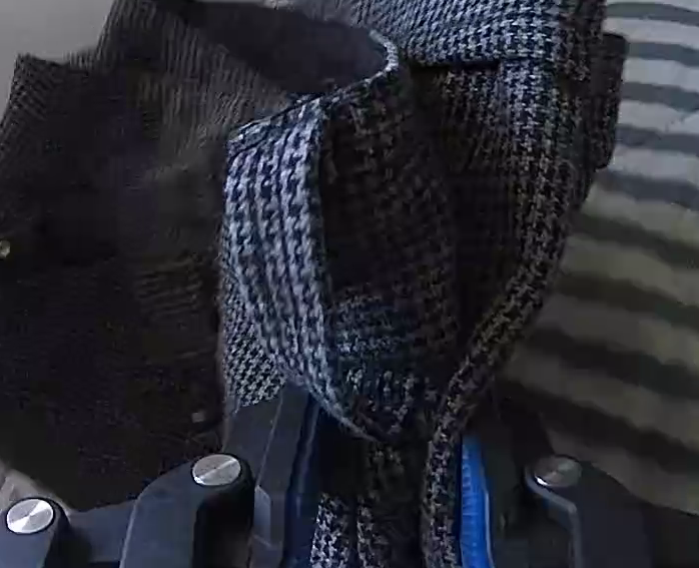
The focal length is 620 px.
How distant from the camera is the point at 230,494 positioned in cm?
7.8

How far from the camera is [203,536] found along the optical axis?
0.231ft

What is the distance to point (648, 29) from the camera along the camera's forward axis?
0.734ft

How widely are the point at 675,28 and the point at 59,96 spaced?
0.801 feet

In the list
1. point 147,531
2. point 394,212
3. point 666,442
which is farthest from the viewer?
point 666,442

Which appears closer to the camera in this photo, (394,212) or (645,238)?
(394,212)

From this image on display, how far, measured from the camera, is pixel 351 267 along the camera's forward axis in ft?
0.298

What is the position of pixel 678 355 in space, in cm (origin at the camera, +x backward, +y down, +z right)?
(-16.7, 2.4, 9.7)

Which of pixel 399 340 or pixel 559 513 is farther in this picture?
pixel 399 340

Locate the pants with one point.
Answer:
[414,121]

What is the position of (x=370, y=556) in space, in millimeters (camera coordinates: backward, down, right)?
(-101, 48, 3)

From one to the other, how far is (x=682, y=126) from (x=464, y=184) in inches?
5.69

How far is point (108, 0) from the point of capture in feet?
1.217

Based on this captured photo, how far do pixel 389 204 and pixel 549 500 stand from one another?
0.048 m

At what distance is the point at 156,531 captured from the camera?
0.227 feet

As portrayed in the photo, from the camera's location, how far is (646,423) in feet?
0.539

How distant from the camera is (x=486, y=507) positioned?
7.6cm

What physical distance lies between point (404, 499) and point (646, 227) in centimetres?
13.7
